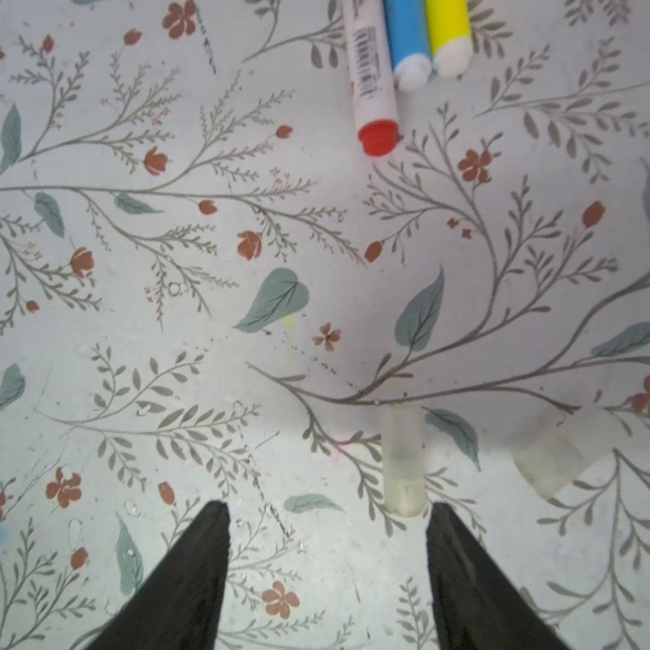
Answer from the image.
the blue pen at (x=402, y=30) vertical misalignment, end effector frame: Up: 116 mm.
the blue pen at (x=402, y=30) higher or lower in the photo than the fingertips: Higher.
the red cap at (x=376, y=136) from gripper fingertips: 123 mm.
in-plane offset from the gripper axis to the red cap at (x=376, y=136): Right: 20 mm, then up: 82 mm.
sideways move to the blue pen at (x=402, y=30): Right: 30 mm.
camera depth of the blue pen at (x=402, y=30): 136 mm.
